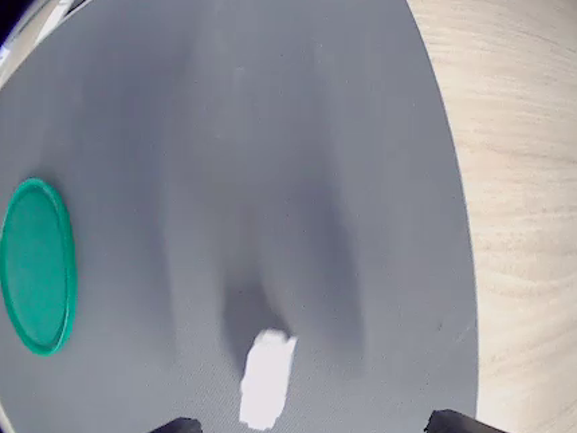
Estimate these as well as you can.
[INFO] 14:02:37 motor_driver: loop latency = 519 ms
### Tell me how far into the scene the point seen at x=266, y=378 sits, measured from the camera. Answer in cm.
10.6 centimetres

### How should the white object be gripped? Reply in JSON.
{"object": "small white object", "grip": "pinch across its narrow sides", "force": "gentle", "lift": "straight up"}

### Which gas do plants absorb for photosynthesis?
Carbon dioxide

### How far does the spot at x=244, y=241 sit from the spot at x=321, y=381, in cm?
5.2 centimetres

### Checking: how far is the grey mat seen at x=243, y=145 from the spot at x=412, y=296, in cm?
7.4 centimetres

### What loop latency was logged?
519 ms

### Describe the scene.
A smooth grey surface with a curved edge fills most of the view, with pale wood grain visible to its right. A round green item lies at the left, and a small white object is near the bottom. Dark gripper tips show at the lower edge.

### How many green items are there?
There is one green item.

